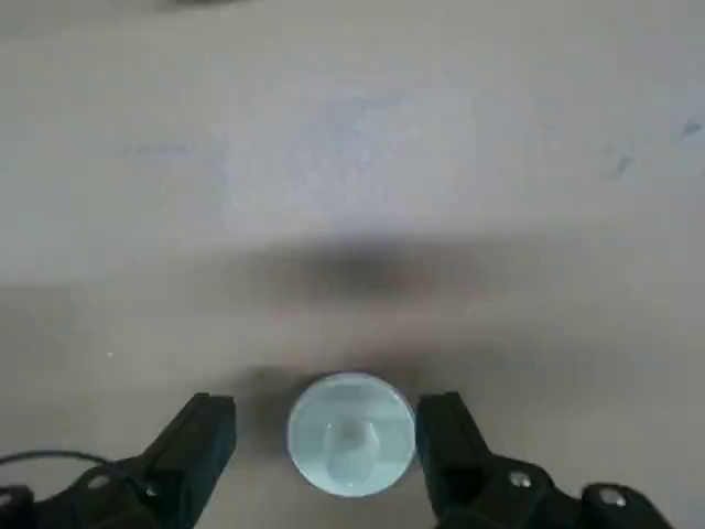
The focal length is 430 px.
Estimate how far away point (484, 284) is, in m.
0.196
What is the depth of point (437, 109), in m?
0.187
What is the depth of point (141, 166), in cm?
19.2
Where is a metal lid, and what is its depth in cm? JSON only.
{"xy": [350, 433], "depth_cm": 20.5}
